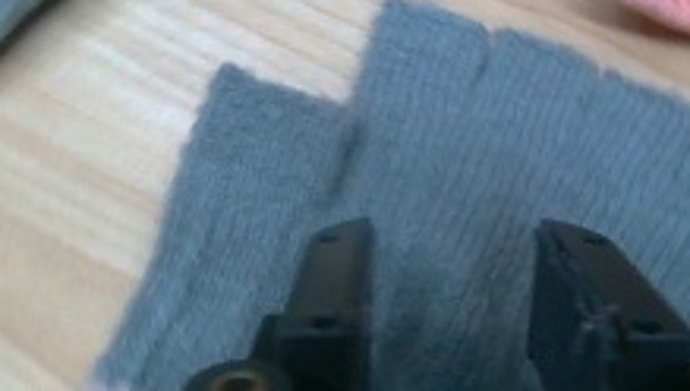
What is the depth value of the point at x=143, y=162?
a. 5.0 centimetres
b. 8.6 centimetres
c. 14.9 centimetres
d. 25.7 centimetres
c. 14.9 centimetres
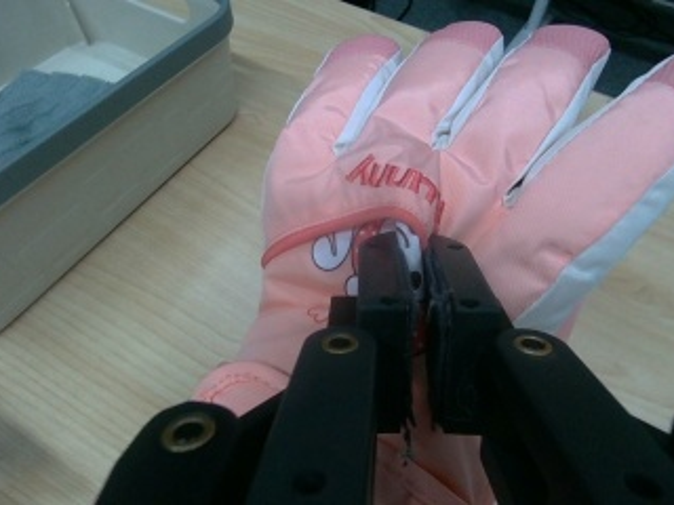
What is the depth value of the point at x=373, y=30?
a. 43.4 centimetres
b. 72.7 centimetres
a. 43.4 centimetres
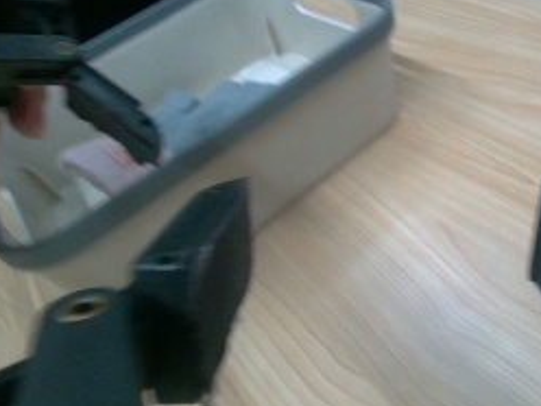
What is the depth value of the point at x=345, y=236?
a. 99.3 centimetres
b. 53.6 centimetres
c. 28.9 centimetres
c. 28.9 centimetres
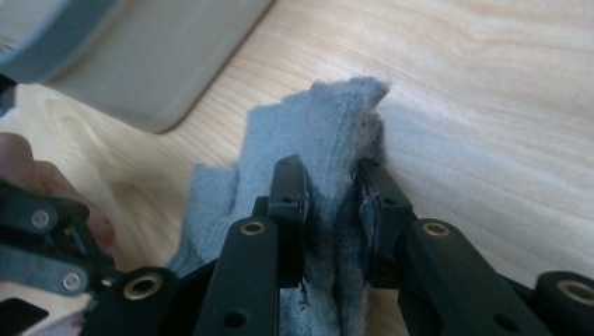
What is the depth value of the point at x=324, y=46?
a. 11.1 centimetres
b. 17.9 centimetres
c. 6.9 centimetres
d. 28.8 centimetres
b. 17.9 centimetres
